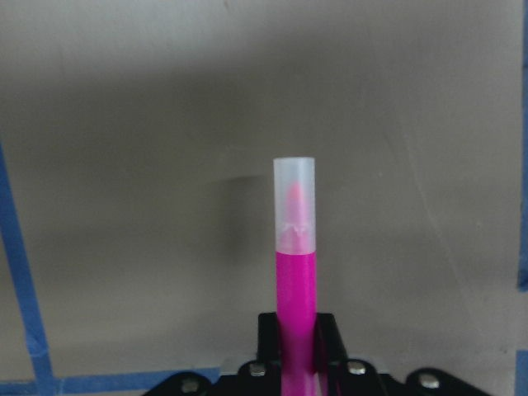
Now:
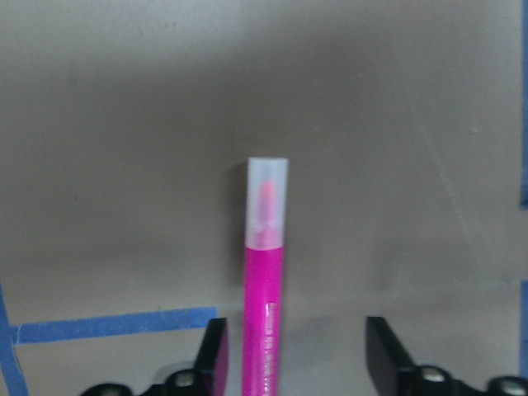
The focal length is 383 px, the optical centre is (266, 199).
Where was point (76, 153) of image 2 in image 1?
[123, 230]
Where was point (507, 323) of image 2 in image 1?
[503, 387]
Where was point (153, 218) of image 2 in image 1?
[190, 288]
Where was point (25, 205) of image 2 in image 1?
[74, 273]
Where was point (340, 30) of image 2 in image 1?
[364, 133]
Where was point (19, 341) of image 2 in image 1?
[62, 392]
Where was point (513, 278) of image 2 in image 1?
[510, 348]
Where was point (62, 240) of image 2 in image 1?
[106, 305]
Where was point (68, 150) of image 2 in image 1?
[115, 227]
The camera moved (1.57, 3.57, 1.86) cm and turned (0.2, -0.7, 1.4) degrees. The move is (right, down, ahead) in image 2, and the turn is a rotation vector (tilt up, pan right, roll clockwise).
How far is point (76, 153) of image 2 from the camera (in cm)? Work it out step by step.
In image 1: (123, 230)
Lens distortion: small
With the camera's turn undone = (123, 230) rotated by (-0.2, 0.7, -1.4) degrees = (129, 235)
Disparity in y = 235 − 153 = 82 px
Pixels from centre = 235 − 199 = 36 px
Depth = (focal length × move down − pixels from centre × move ahead) ÷ disparity = (383 × 3.57 − 36 × 1.86) ÷ 82 = (1367.31 − 66.96) ÷ 82 = 1300.35 ÷ 82 = 15.9 cm
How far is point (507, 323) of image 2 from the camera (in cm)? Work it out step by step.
In image 1: (503, 387)
Lens distortion: small
With the camera's turn undone = (503, 387) rotated by (-0.2, 0.7, -1.4) degrees = (515, 384)
Disparity in y = 384 − 323 = 61 px
Pixels from centre = 384 − 199 = 185 px
Depth = (focal length × move down − pixels from centre × move ahead) ÷ disparity = (383 × 3.57 − 185 × 1.86) ÷ 61 = (1367.31 − 344.1) ÷ 61 = 1023.21 ÷ 61 = 16.8 cm
